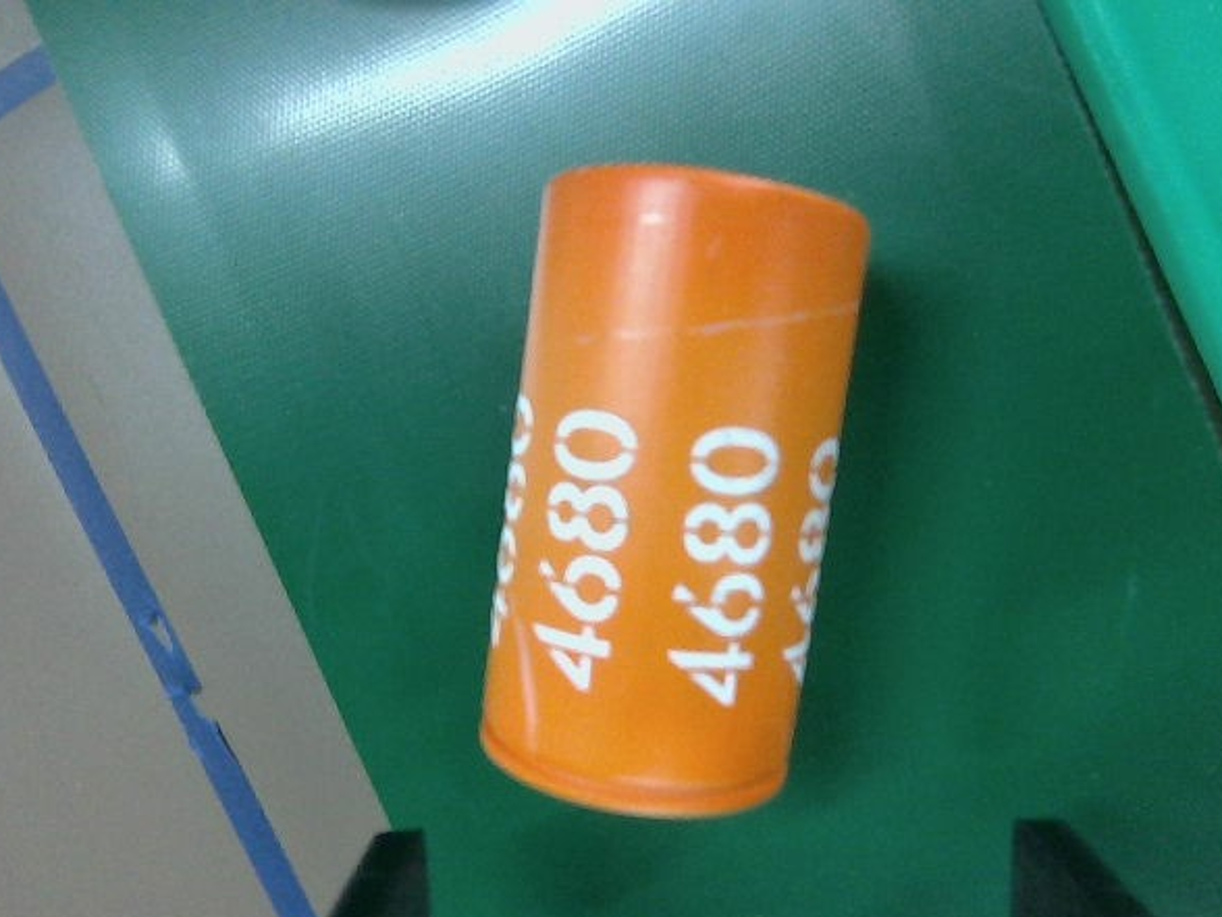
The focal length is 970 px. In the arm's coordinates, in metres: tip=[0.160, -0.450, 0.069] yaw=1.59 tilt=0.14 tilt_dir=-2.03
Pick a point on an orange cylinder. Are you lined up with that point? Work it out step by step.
Orange cylinder: pixel (695, 292)
Spot straight below the gripper: (714, 837)
Error right in the image ≈ 0.003 m
Error up in the image ≈ 0.084 m
Image right, in the arm's axes = (cos(yaw), sin(yaw)) = (cos(1.59), sin(1.59)) = (-0.019, 1.000)
Image up, in the arm's axes = (-sin(yaw), cos(yaw)) = (-1.000, -0.019)
Move = error right × image right + error up × image up = 0.003 × (-0.019, 1.000) + 0.084 × (-1.000, -0.019) = (-0.084, 0.001) m
New position = tip + move = (0.160, -0.450) + (-0.084, 0.001) = (0.076, -0.449) m
Distance to move = √((-0.084)² + 0.001²) = 0.084 m
Lined up (within 0.02 m)? 0.084 ≥ 0.02, so no
